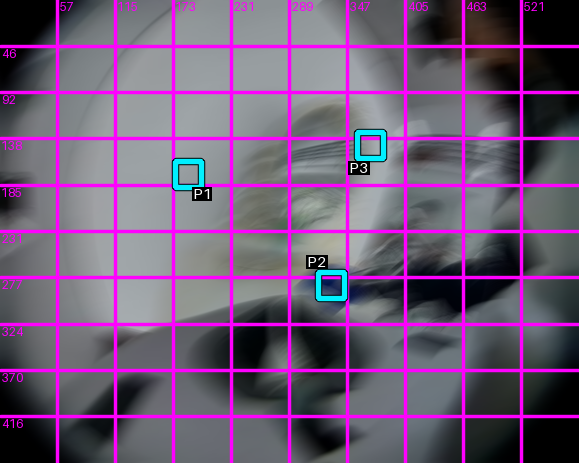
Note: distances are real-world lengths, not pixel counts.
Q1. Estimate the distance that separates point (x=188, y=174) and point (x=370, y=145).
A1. About 0.947 m

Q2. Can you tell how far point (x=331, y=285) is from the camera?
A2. About 0.321 m

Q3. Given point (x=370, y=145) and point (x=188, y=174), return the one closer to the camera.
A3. Point (x=188, y=174)

